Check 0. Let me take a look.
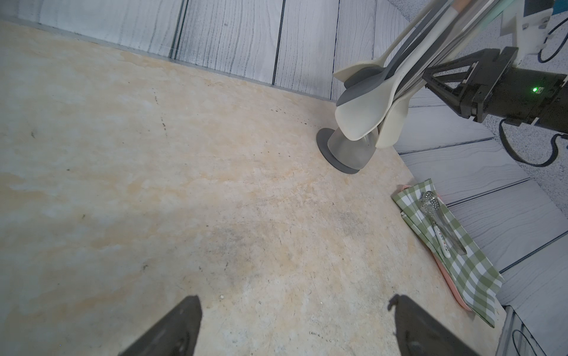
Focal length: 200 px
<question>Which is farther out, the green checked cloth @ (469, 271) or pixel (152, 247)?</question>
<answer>The green checked cloth @ (469, 271), I'd say.</answer>
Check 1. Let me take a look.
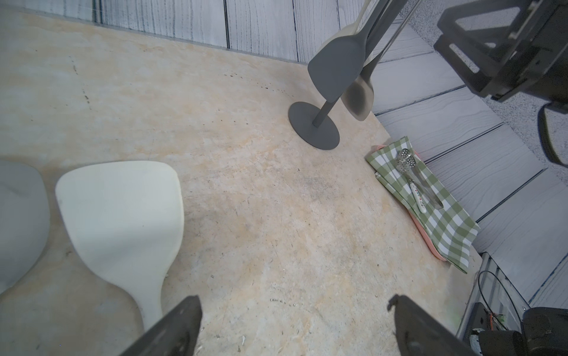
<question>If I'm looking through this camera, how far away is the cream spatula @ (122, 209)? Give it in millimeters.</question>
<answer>Close to 207 mm.</answer>
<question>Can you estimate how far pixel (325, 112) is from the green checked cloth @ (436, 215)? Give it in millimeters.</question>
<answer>Somewhere around 380 mm.</answer>
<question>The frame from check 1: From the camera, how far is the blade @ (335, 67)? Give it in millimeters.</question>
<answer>It's 333 mm away.</answer>
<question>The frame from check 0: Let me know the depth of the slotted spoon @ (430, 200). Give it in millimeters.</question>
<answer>I'd say 544 mm.</answer>
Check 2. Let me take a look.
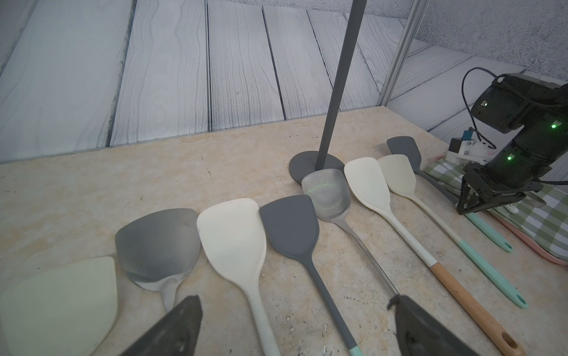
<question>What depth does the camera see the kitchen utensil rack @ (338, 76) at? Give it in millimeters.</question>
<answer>Roughly 331 mm.</answer>
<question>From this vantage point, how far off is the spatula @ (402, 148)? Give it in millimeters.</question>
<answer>Approximately 507 mm.</answer>
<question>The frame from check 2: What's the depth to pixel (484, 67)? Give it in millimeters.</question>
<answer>The depth is 544 mm.</answer>
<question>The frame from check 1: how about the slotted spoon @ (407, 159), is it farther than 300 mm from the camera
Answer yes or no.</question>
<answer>Yes</answer>
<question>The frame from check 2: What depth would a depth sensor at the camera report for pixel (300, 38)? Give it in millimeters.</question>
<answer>About 538 mm.</answer>
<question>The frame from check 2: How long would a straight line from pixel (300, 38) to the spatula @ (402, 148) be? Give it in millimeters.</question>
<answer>Around 384 mm.</answer>
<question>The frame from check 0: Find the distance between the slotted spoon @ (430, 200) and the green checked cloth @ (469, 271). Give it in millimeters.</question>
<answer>Around 191 mm, point to point.</answer>
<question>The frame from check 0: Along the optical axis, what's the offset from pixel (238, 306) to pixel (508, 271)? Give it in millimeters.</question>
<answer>Around 319 mm deeper.</answer>
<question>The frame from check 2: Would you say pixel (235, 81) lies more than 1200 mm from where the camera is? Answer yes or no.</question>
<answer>No</answer>
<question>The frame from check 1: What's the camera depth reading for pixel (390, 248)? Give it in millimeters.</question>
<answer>Looks like 384 mm.</answer>
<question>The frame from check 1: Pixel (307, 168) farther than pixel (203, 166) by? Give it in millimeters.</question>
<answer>Close to 101 mm.</answer>
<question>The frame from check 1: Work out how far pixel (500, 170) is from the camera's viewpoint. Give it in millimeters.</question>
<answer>Its depth is about 510 mm.</answer>
